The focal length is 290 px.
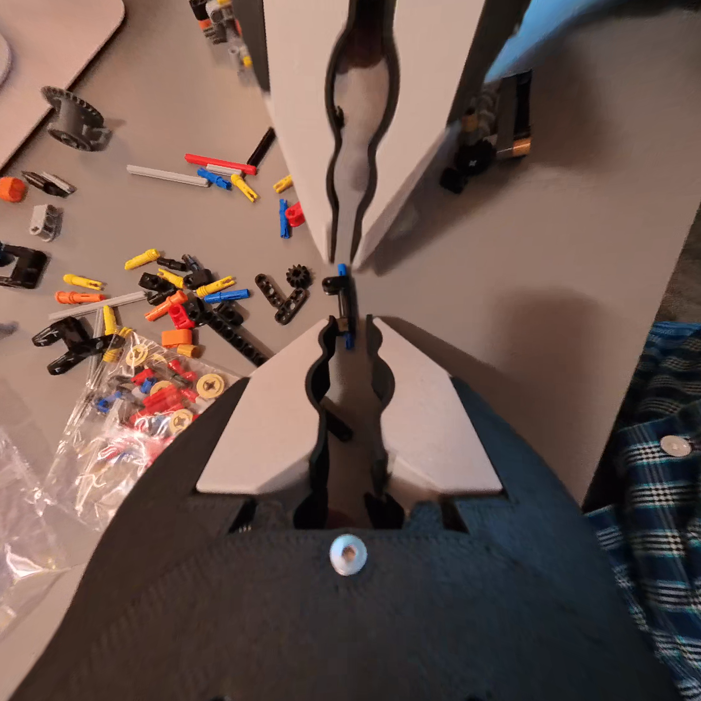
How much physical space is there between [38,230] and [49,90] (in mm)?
82

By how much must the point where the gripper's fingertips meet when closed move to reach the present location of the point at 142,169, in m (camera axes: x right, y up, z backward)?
(-0.132, 0.099, -0.035)

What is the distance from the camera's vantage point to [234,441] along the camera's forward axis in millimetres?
73

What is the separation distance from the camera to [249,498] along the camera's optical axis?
0.062m

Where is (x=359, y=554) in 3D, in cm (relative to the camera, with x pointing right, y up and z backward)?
(0.2, -3.5, -5.0)

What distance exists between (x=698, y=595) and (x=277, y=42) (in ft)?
0.858

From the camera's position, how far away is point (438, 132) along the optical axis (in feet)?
0.334

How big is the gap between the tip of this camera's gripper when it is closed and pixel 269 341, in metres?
0.047

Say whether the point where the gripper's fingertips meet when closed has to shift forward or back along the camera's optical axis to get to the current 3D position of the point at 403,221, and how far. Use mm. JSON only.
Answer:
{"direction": "forward", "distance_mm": 22}

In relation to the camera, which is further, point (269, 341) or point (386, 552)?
point (269, 341)

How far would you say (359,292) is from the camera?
6.51 inches

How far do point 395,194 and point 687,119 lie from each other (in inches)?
8.38

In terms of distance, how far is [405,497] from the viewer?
0.070m

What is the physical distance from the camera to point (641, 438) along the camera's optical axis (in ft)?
0.524

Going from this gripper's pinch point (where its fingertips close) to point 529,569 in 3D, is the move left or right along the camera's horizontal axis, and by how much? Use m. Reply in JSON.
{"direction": "right", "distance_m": 0.031}

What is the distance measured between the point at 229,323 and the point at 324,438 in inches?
4.35

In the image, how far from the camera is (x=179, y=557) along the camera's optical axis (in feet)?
0.171

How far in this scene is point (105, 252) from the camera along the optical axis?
0.588ft

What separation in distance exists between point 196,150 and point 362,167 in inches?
4.35

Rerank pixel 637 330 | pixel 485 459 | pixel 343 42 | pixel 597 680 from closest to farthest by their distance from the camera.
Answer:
1. pixel 597 680
2. pixel 485 459
3. pixel 343 42
4. pixel 637 330

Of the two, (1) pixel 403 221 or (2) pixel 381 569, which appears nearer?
(2) pixel 381 569

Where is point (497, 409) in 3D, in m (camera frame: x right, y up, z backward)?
(0.074, -0.029, -0.147)

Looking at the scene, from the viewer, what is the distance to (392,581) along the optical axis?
4.6 cm

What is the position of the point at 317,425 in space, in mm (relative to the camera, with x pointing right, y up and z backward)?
(-9, -20, -78)

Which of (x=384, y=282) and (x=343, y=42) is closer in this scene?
(x=343, y=42)

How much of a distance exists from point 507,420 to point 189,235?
20.7cm

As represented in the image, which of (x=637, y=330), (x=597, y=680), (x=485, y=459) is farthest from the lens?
(x=637, y=330)
